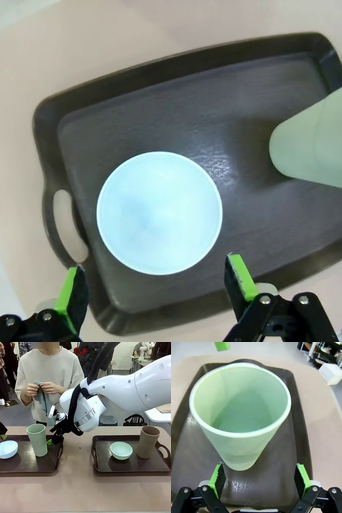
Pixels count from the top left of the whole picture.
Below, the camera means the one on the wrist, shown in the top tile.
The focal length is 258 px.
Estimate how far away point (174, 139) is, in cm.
28.0
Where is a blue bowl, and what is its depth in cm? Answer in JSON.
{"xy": [159, 212], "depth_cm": 24.9}
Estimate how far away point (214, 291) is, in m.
0.287
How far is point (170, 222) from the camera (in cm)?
24.9
